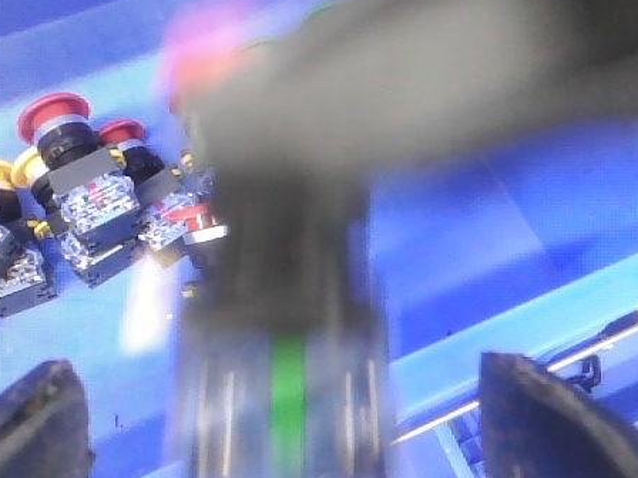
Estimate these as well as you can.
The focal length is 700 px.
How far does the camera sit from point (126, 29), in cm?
about 43.5 centimeters
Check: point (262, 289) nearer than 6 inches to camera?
yes
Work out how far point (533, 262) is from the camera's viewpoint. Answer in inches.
about 15.3 inches
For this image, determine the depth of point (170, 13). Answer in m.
about 0.442 meters
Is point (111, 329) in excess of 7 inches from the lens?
yes
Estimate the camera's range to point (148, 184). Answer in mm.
about 366 millimeters
